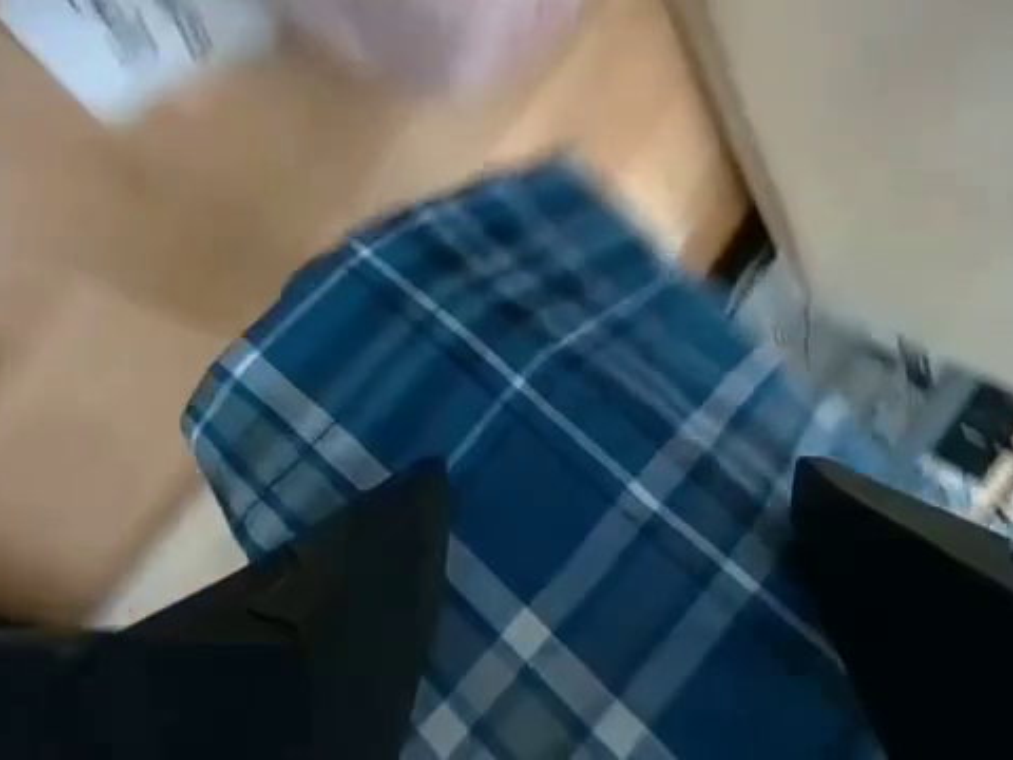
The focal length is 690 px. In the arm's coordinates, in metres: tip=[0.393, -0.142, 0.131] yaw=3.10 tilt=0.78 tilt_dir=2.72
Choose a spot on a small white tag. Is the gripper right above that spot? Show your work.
Small white tag: at (121, 49)
Going straight down, the gripper lands at: (617, 497)
Error right in the image ≈ -0.019 m
Error up in the image ≈ 0.051 m
Image right, in the arm's axes = (cos(yaw), sin(yaw)) = (cos(3.10), sin(3.10)) = (-0.999, 0.042)
Image up, in the arm's axes = (-sin(yaw), cos(yaw)) = (-0.042, -0.999)
Move = error right * image right + error up * image up = -0.019 * (-0.999, 0.042) + 0.051 * (-0.042, -0.999) = (0.017, -0.052) m
New position = tip + move = (0.393, -0.142) + (0.017, -0.052) = (0.410, -0.194) m
Length of the move = sqrt(0.017^2 + (-0.052)^2) = 0.055 m
Lined up (within 0.02 m)? 0.055 >= 0.02, so no
